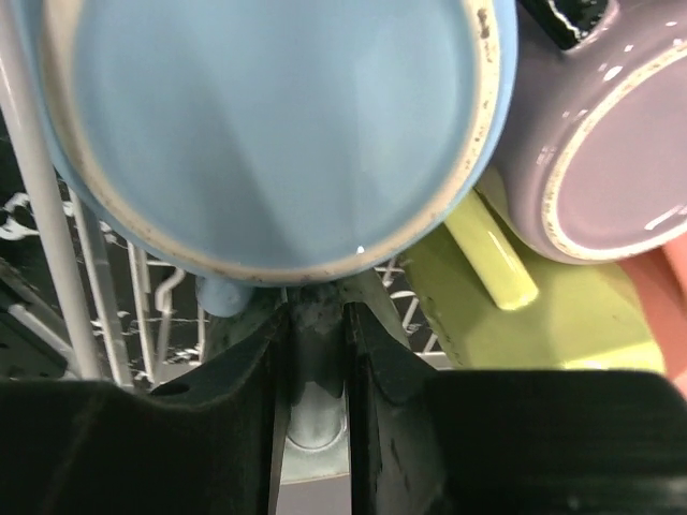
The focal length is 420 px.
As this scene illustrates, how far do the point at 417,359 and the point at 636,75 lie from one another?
0.08m

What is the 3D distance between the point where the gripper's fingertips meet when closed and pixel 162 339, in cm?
21.6

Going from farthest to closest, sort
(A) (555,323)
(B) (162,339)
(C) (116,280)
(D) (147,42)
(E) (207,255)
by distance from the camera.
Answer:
(B) (162,339), (C) (116,280), (A) (555,323), (E) (207,255), (D) (147,42)

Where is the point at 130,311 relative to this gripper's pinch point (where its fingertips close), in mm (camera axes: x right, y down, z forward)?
(-141, 18, 144)

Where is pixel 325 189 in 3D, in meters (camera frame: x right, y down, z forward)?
(-0.004, -0.017, 0.098)

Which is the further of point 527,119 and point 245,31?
point 527,119

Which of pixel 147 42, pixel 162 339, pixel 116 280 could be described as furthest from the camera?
pixel 162 339

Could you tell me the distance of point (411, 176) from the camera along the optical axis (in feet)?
0.33

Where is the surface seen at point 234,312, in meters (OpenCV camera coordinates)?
(-0.034, 0.016, 0.132)

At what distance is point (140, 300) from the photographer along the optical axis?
0.919ft

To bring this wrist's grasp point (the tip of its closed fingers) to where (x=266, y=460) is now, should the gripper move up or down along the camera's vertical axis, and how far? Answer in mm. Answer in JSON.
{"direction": "down", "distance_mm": 32}

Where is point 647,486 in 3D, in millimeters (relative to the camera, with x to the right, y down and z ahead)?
(21, 16, 29)

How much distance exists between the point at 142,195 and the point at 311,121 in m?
0.04

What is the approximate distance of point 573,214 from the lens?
0.12m

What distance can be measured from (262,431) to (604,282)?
0.13 m

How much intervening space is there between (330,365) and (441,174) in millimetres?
63

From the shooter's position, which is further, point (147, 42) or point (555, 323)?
point (555, 323)

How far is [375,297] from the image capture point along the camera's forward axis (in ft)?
0.46

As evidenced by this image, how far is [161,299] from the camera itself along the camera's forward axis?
28.8 cm

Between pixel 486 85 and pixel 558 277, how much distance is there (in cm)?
8.6

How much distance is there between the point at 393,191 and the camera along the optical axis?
102 millimetres

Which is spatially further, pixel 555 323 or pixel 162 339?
pixel 162 339

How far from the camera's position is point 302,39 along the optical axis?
7.7cm

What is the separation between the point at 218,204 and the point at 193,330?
0.24 m

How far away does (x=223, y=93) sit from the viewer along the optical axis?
8.1cm

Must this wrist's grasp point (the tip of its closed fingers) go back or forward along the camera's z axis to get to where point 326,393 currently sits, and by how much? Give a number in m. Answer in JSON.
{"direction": "back", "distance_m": 0.022}

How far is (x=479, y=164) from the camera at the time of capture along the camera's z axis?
102 millimetres
